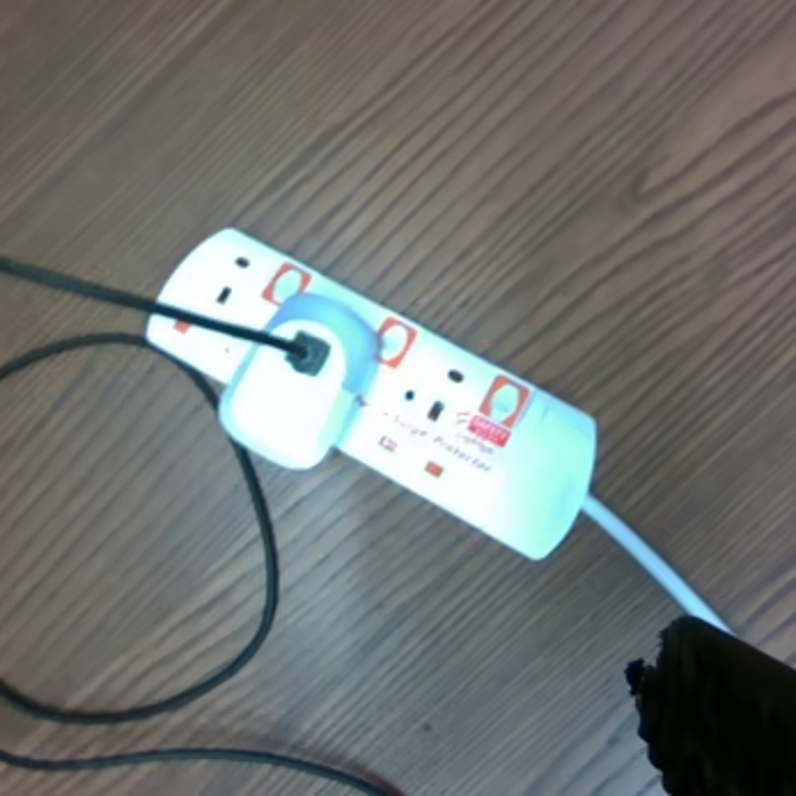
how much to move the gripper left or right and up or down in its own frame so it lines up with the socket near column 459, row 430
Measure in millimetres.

It's 67 millimetres right and 79 millimetres down.

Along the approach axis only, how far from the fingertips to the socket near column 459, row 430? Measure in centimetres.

Around 20.8 centimetres to go.

